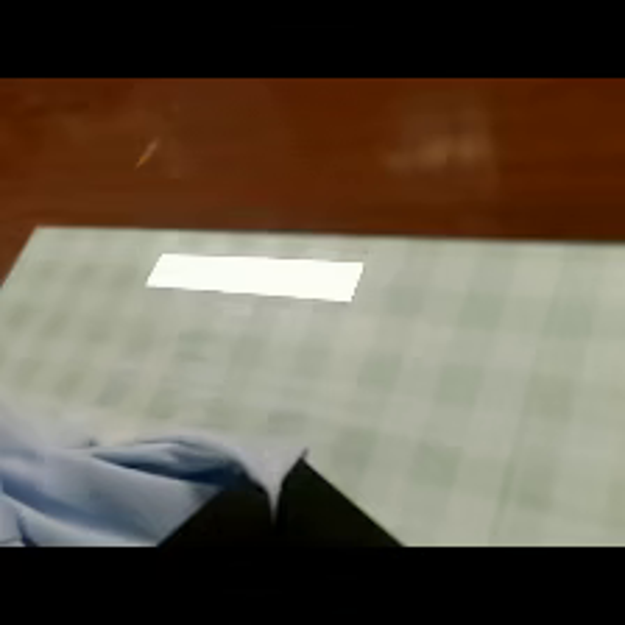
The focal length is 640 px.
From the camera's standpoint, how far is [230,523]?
0.142 meters

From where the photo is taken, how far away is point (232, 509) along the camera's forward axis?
0.150 meters

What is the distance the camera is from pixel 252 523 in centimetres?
14.5
